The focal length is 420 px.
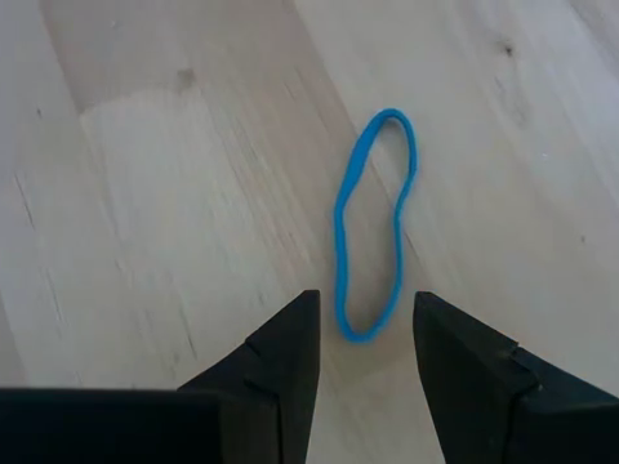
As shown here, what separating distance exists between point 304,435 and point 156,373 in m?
0.082

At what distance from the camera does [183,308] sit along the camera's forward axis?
0.485 feet

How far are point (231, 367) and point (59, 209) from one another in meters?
0.127

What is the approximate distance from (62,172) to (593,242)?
0.196 meters

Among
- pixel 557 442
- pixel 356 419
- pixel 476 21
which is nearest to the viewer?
pixel 557 442

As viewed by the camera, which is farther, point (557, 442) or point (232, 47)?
point (232, 47)

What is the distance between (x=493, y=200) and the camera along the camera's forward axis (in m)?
0.146

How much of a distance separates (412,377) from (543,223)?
0.233 feet

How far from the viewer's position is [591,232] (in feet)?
0.466

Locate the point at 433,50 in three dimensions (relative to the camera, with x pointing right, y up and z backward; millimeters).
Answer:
(48, 69, -158)

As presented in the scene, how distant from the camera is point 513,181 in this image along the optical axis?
14.7cm

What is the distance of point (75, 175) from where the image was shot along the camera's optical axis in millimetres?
160

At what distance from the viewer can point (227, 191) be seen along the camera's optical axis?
0.506 feet

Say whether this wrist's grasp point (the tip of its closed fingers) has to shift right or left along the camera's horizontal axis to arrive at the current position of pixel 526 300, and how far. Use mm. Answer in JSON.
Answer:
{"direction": "right", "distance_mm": 60}

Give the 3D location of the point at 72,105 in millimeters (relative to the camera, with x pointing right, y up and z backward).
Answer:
(-92, 49, -165)

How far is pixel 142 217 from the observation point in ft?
0.508

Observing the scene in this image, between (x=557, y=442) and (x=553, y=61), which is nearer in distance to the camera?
(x=557, y=442)

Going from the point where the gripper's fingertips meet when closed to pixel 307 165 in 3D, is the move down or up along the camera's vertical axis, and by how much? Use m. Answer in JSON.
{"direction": "up", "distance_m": 0.044}

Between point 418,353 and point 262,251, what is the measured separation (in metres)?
0.070

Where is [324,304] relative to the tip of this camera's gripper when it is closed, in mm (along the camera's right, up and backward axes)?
(-9, -5, -35)

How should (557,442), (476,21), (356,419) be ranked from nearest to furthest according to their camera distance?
(557,442), (356,419), (476,21)

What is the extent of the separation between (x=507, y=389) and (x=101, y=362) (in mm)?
135

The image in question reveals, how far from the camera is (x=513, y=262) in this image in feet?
0.466

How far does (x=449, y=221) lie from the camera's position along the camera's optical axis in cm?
14.6

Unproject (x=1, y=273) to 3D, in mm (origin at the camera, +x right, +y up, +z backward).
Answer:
(-112, -15, -155)

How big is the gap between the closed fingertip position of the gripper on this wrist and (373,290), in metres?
0.036
